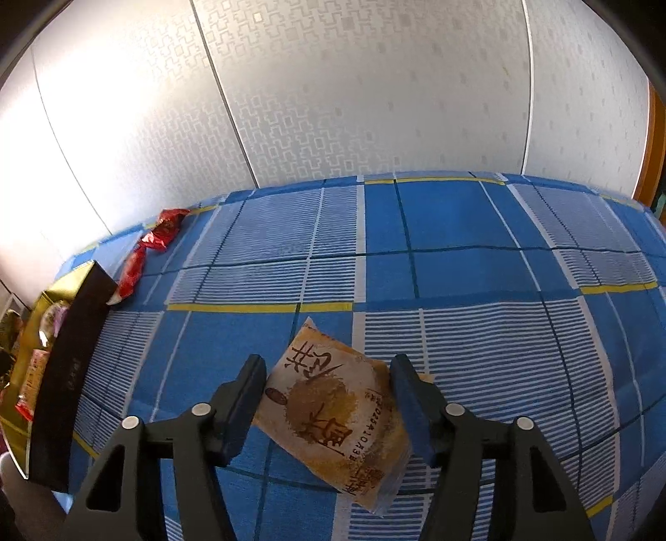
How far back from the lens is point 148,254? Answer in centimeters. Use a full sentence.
In camera coordinates, point 148,254 has a depth of 27.9 centimeters.

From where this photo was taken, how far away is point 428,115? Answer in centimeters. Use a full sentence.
Point 428,115 appears at a camera distance of 24.0 centimeters.

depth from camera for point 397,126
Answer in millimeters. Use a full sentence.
From the lens, point 397,126 is about 258 millimeters away.

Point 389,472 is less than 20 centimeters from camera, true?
yes

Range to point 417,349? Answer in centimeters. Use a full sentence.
The range from the camera to point 417,349 is 13.9 centimeters.

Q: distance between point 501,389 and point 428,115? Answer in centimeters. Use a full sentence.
Point 501,389 and point 428,115 sit about 29.6 centimeters from each other.

